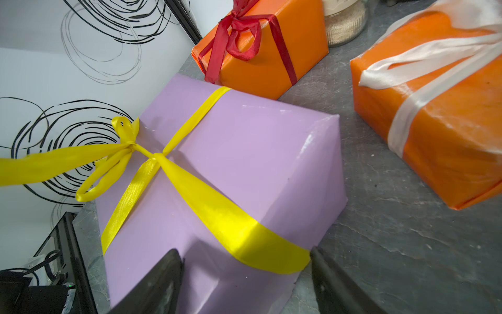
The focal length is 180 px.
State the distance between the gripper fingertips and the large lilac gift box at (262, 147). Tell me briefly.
2.3 inches away.

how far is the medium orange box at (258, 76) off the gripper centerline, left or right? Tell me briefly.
I'd say 0.7 inches to the right.

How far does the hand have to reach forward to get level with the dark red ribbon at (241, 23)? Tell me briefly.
Close to 9.5 inches.

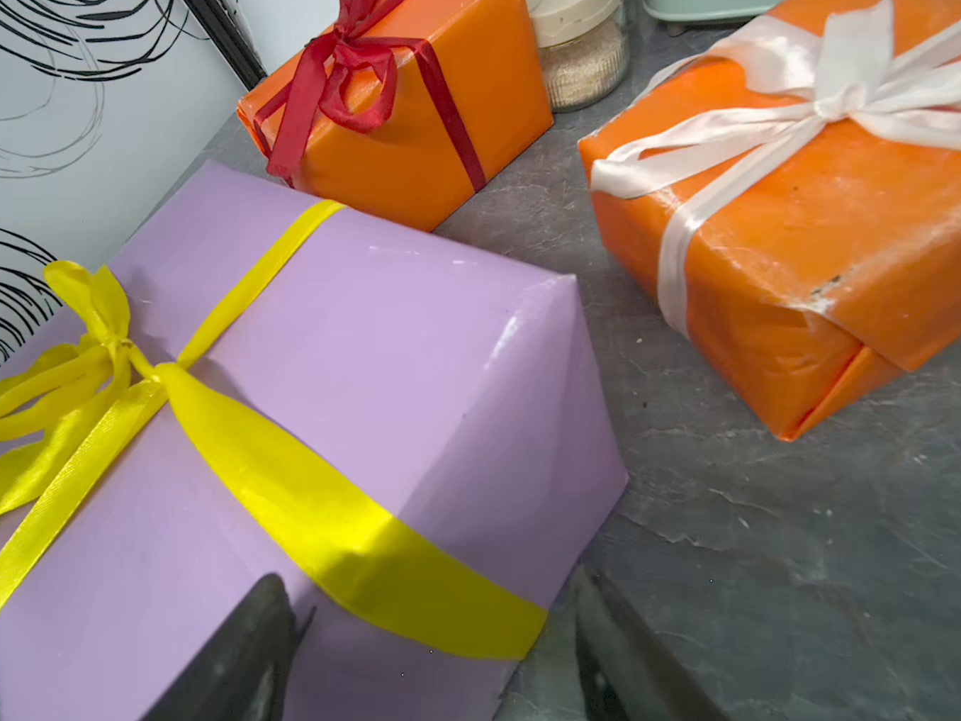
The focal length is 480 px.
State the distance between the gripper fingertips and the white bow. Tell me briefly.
8.4 inches away.

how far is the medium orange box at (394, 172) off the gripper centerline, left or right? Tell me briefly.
I'd say 1.0 inches to the left.

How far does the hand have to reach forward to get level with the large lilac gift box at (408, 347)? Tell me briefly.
Close to 1.8 inches.

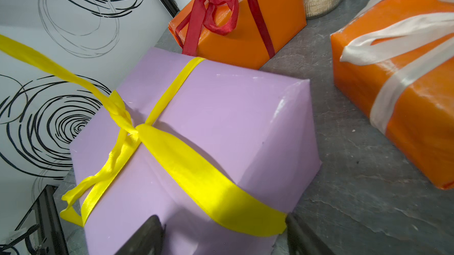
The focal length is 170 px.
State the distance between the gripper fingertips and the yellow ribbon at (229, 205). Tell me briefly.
0.5 inches away.

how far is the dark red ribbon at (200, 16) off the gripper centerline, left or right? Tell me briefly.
I'd say 1.3 inches to the left.

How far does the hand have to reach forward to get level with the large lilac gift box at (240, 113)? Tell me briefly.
Close to 1.5 inches.

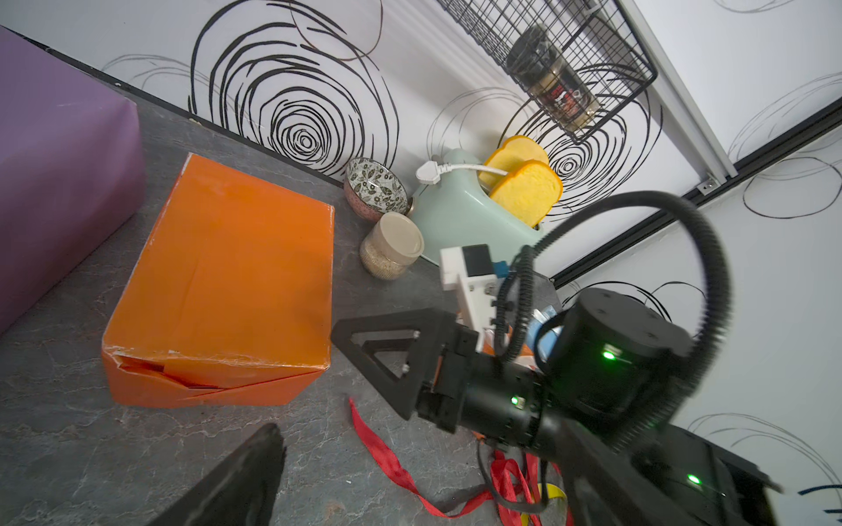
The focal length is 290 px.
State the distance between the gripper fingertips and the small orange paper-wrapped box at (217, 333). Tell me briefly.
7.1 inches away.

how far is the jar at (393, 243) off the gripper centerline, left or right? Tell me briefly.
I'd say 1.4 inches to the left.

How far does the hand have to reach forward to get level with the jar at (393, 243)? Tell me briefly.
Close to 12.8 inches.

